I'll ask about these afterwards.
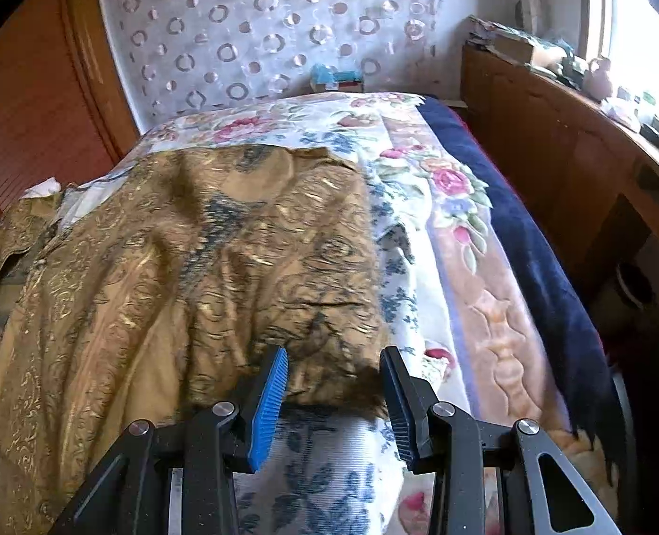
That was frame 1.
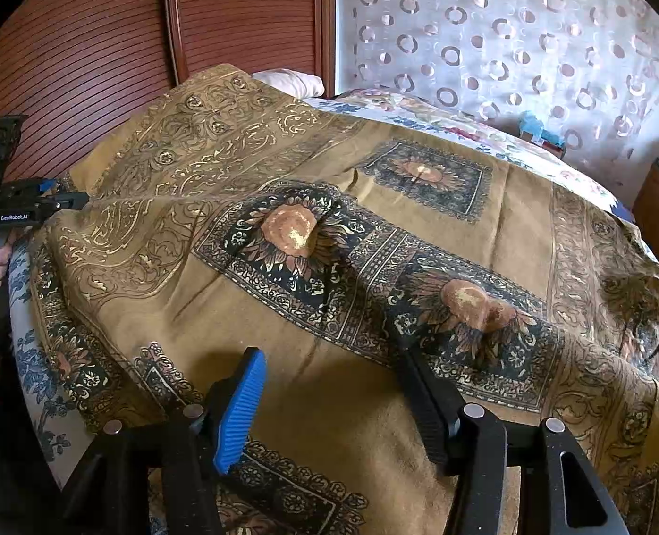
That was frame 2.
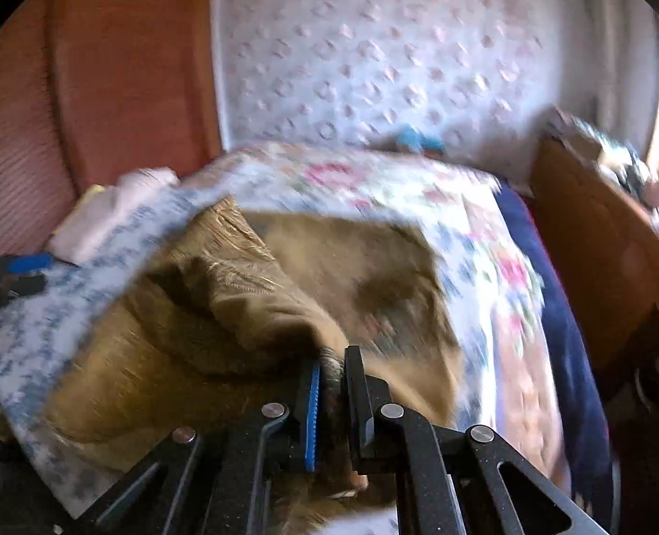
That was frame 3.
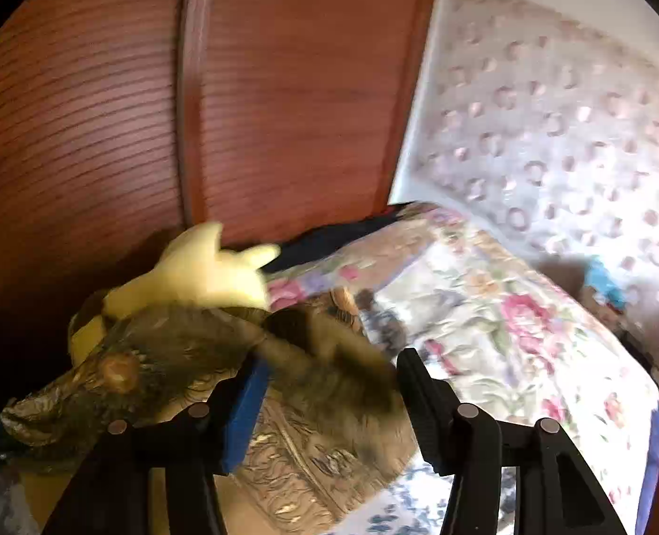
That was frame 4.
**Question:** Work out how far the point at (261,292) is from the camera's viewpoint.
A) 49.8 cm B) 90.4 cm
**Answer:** A) 49.8 cm

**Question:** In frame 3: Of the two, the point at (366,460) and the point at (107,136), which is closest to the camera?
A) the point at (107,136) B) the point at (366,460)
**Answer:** B) the point at (366,460)

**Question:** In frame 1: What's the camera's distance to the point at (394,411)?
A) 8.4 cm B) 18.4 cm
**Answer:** A) 8.4 cm

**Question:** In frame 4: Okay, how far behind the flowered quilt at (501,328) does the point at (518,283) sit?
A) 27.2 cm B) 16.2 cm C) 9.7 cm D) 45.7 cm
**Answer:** B) 16.2 cm

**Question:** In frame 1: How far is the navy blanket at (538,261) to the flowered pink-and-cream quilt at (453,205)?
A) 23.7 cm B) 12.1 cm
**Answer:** A) 23.7 cm

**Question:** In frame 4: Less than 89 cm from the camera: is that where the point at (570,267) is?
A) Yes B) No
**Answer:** B) No

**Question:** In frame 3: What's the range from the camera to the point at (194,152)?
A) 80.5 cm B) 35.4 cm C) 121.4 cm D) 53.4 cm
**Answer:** C) 121.4 cm

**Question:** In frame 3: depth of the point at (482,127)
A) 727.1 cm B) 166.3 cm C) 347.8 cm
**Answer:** B) 166.3 cm

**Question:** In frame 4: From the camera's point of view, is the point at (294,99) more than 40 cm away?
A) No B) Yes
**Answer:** B) Yes

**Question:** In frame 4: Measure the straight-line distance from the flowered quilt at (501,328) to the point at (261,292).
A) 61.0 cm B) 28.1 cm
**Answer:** A) 61.0 cm

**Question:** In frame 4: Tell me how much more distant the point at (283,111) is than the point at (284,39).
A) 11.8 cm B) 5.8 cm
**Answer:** A) 11.8 cm

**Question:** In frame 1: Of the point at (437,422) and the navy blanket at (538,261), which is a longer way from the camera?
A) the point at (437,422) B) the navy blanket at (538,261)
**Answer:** B) the navy blanket at (538,261)

